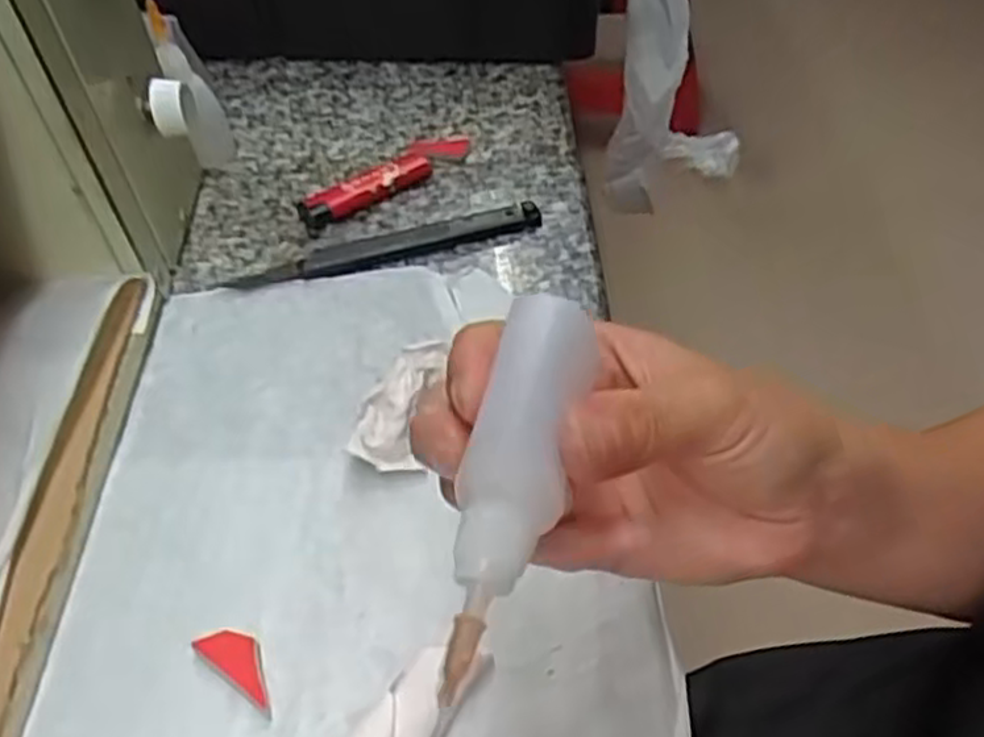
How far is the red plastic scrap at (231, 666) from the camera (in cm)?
31.8
